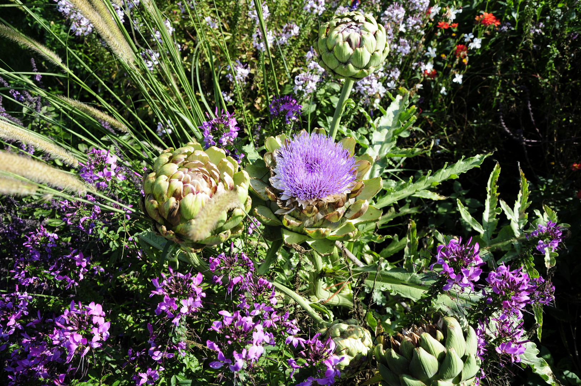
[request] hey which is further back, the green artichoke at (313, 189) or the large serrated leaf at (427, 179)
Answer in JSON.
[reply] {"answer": "large serrated leaf"}
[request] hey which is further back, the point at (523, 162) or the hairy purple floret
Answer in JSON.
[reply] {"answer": "point at (523, 162)"}
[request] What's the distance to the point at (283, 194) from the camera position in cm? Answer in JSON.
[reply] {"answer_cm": 45.9}
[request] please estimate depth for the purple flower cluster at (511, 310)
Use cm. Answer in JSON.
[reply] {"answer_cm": 42.4}
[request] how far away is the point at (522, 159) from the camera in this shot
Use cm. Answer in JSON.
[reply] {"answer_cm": 80.9}
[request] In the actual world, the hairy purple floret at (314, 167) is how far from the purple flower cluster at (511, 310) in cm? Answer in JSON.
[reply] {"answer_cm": 22.5}
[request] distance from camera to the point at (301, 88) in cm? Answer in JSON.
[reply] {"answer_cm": 64.9}
